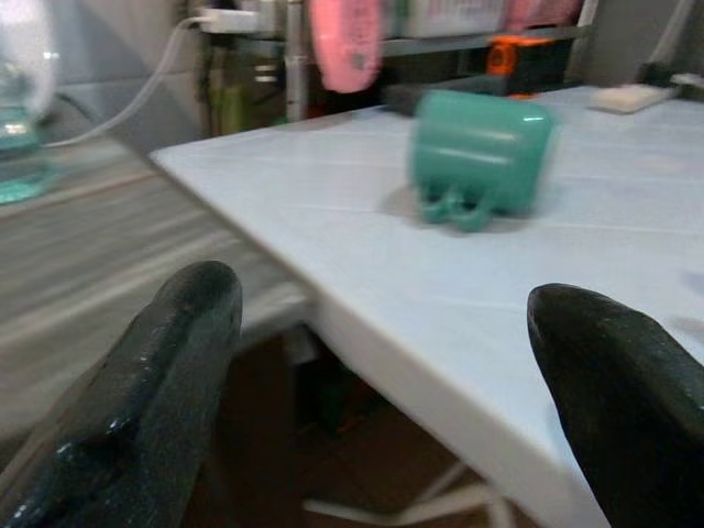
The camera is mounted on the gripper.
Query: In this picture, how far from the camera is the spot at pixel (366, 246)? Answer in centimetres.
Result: 29.6 cm
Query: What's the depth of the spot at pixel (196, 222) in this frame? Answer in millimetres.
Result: 325 mm
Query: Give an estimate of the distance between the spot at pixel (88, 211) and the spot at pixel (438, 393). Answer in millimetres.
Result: 297 mm
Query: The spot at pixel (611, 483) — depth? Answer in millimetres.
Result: 72 mm
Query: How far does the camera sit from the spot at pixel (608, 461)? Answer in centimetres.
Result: 7.2 cm
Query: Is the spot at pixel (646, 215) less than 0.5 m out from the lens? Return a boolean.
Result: True
